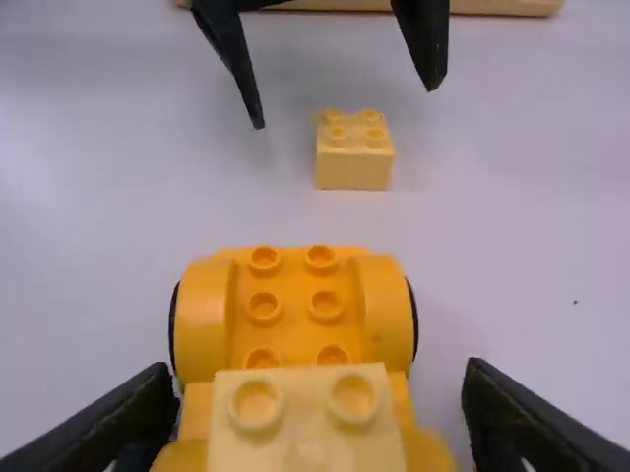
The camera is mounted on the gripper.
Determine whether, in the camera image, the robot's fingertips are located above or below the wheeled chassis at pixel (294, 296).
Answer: below
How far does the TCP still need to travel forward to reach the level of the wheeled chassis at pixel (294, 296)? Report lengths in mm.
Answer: 15 millimeters
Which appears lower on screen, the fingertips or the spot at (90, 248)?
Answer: the fingertips
